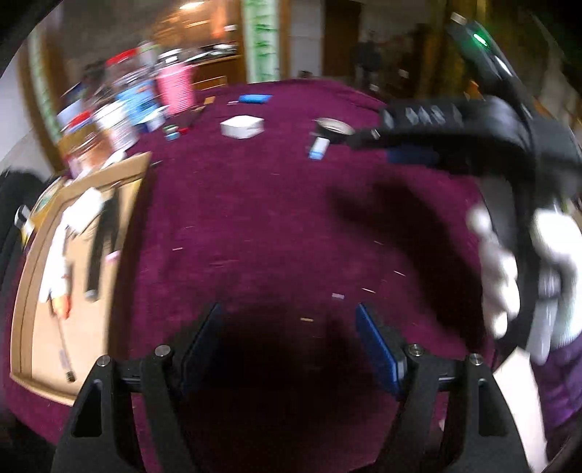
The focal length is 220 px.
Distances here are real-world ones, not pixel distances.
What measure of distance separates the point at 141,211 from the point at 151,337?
142mm

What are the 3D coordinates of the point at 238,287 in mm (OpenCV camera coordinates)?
(-41, 34, 174)

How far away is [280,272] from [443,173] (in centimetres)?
30.0

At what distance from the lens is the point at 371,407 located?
11.5 centimetres

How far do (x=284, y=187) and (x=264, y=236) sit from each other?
75 millimetres

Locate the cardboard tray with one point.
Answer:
(22,290)

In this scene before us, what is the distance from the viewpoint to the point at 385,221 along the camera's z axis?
0.217 meters

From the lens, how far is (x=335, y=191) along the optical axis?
0.245 metres

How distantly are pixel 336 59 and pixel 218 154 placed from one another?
514.9 cm

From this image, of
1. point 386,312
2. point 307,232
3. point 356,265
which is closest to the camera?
point 386,312

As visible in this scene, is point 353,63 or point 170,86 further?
point 353,63

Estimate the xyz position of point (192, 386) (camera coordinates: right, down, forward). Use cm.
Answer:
(-3.6, 5.2, 6.4)

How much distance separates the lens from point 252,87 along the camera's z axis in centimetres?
57.3

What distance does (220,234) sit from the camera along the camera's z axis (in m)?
0.209

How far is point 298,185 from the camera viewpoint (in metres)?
0.252

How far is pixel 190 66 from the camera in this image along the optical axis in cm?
39.5

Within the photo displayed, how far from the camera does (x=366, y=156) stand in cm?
29.7

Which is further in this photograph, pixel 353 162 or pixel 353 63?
pixel 353 63
